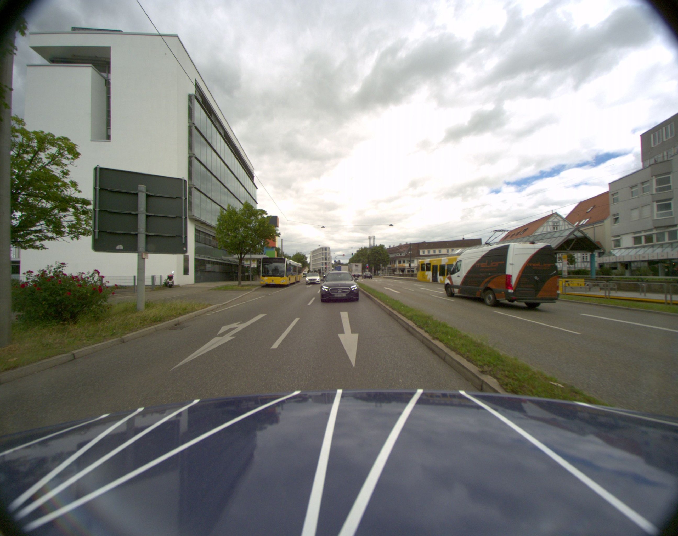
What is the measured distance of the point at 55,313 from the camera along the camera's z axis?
6.23 meters

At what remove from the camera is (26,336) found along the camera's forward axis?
552 cm

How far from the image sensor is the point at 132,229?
872cm

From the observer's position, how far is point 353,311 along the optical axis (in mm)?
9487

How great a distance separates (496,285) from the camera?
9.59 m

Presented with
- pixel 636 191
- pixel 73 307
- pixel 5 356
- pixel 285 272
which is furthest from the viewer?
pixel 636 191

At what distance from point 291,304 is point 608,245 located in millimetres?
56433

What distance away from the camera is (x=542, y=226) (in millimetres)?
42420

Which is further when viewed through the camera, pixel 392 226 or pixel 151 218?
pixel 392 226

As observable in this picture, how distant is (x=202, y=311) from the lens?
375 inches

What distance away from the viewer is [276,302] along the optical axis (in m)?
13.1

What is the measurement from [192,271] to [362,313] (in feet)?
75.7

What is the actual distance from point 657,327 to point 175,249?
1642 cm

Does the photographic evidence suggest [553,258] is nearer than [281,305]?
Yes

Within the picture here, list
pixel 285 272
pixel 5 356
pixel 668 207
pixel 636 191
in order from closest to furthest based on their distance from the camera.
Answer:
pixel 5 356 < pixel 285 272 < pixel 668 207 < pixel 636 191

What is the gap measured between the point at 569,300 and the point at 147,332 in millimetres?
12840

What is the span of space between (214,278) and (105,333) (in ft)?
86.7

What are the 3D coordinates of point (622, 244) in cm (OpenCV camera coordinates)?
(3767, -350, 3176)

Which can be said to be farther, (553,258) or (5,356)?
(553,258)

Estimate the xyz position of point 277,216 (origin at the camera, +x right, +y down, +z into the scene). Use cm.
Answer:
(-1196, -1019, 4520)

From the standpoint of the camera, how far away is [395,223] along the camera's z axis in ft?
98.3

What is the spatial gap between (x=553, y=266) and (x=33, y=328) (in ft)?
50.8

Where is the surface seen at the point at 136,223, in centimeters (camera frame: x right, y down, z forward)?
(-731, -169, 854)
